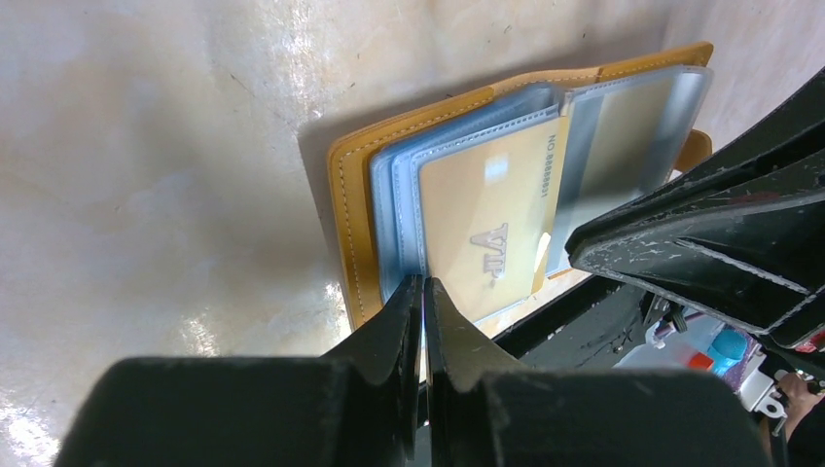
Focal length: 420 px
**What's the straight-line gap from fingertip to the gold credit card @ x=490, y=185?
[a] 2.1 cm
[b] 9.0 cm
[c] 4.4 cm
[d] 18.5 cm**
[c] 4.4 cm

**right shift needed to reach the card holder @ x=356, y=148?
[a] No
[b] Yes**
[a] No

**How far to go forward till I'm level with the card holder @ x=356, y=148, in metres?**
0.008 m

